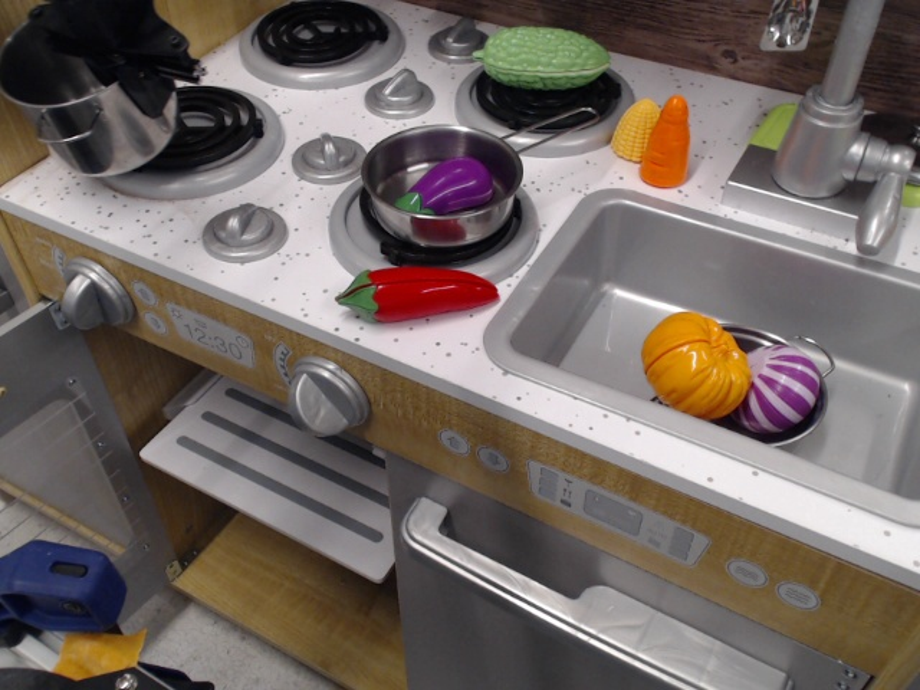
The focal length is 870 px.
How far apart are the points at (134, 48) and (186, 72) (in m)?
0.029
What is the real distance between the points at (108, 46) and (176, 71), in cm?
3.7
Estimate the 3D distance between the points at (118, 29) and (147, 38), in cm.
1.5
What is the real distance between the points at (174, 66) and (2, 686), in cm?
34.9
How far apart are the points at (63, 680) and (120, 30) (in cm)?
35.4
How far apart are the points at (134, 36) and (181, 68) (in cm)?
2.9
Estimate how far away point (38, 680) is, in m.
0.261
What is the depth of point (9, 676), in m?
0.262
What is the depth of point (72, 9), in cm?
45.9
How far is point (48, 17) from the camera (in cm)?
49.5
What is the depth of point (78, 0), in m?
0.449
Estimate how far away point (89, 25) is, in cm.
46.7
